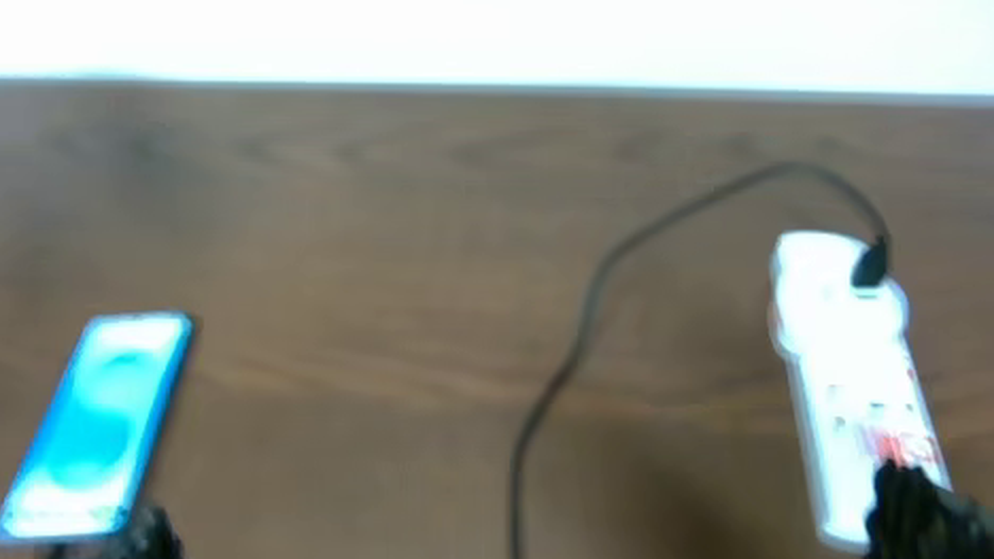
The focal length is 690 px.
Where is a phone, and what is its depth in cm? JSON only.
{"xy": [77, 481], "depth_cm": 40.4}
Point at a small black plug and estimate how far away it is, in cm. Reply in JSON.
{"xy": [871, 268], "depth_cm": 38.3}
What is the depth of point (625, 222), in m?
0.524
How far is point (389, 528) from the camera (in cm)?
38.1
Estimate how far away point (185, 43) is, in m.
0.664
